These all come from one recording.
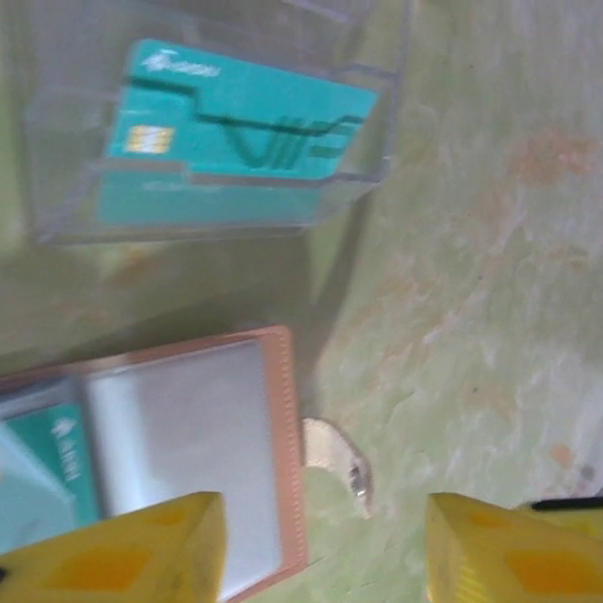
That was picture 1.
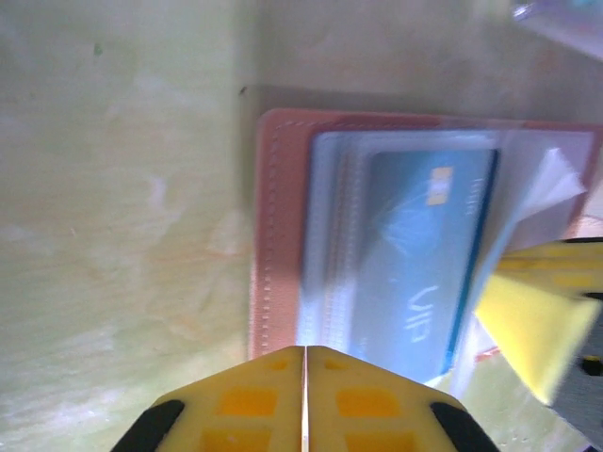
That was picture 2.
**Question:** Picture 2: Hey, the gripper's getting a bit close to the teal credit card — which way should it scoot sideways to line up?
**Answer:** Right

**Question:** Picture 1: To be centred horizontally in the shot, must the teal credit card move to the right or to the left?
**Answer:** Right

